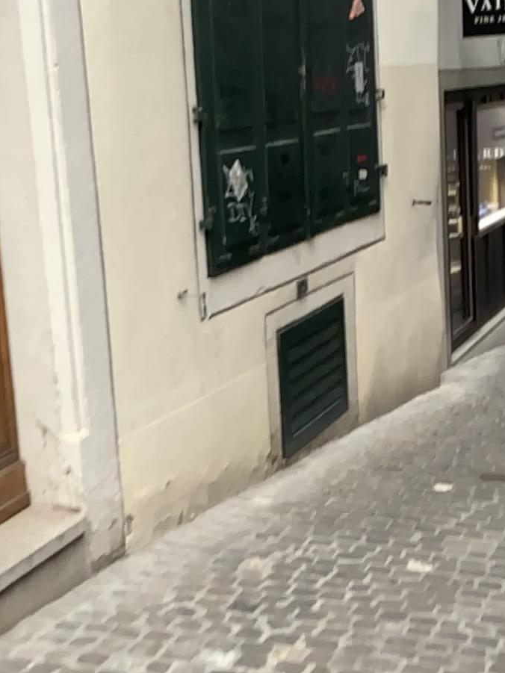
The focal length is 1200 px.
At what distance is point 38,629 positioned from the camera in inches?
146

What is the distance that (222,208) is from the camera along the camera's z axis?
4.87 metres

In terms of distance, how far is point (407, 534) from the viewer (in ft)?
15.0

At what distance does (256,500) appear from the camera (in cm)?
497

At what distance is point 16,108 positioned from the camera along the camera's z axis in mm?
3833

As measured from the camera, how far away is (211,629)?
3.70 metres

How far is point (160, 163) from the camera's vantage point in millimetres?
4434

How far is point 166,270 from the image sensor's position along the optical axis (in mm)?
4531

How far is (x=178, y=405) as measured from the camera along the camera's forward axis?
4673mm
